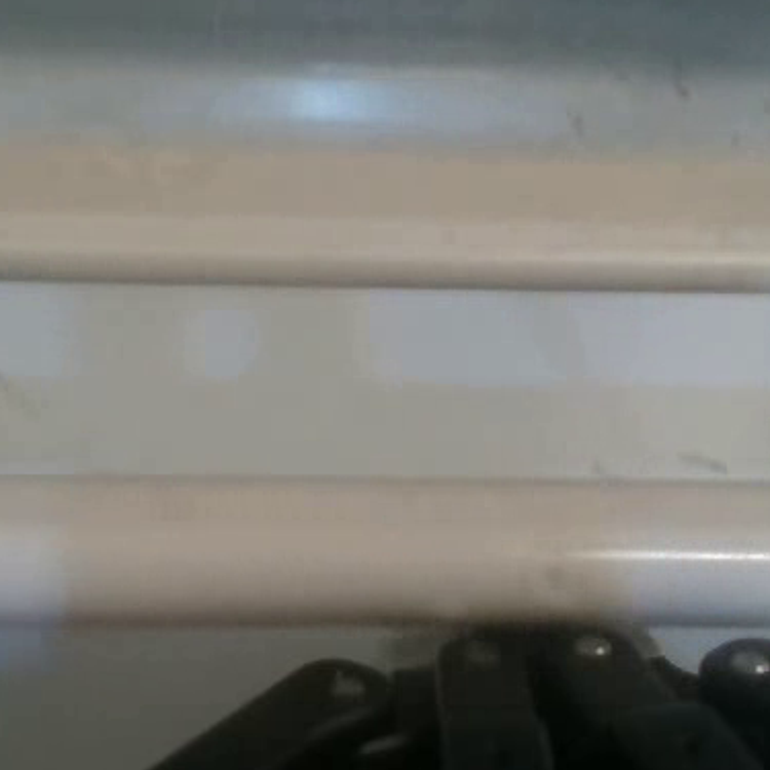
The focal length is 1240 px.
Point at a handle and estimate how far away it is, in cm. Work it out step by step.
Pixel: (272, 543)
Endpoints: (271, 483), (271, 621)
Size in pixels = 621 − 483 = 138 px
Actual size ≈ 1.8 cm
Distance = focal length × actual size ÷ size in pixels = 1240 × 1.8 ÷ 138 = 16.2 cm
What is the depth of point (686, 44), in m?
0.37
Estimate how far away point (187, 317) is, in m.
0.32
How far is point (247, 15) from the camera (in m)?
0.37
